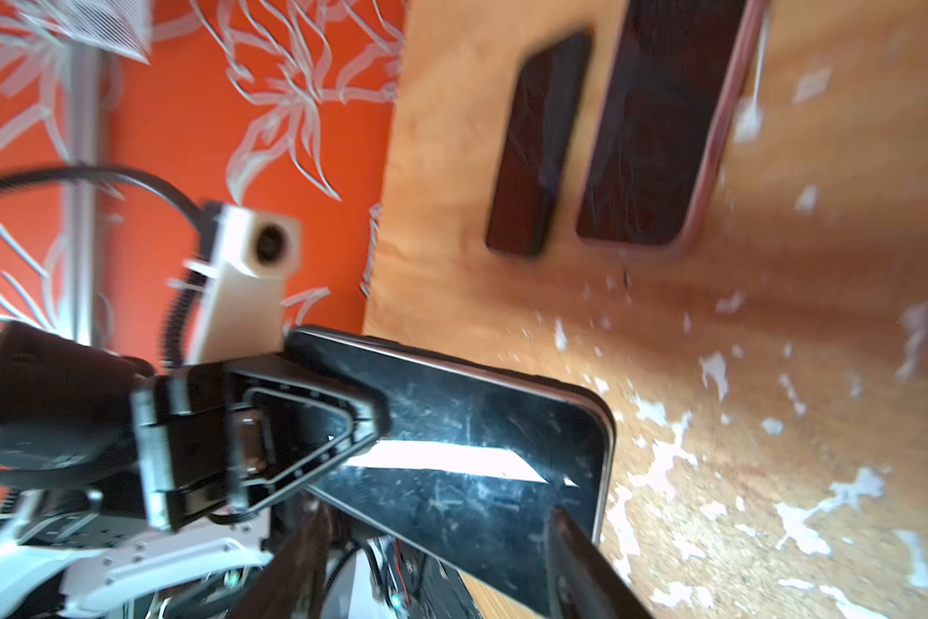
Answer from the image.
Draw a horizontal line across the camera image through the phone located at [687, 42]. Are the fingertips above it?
No.
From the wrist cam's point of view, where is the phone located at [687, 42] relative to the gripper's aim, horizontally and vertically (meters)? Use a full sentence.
The alignment correction needed for the phone located at [687, 42] in the tool frame is 0.126 m to the right and 0.120 m up.
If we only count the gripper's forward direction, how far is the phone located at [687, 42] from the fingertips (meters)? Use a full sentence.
Depth-wise, along the approach, the phone located at [687, 42] lies in front of the fingers by 0.156 m.
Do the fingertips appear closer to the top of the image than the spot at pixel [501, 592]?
Yes.
